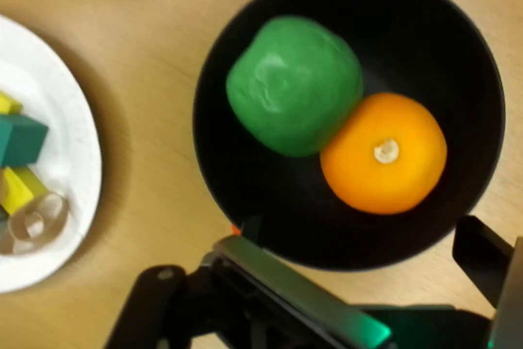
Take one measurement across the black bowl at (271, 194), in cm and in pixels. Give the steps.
Physical size ~ 17.5 cm
Opposite edges: (193, 135), (503, 135)
Size in the image = 503 - 193 = 310 px
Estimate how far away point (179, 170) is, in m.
0.289
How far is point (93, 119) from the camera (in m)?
0.280
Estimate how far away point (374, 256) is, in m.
0.209
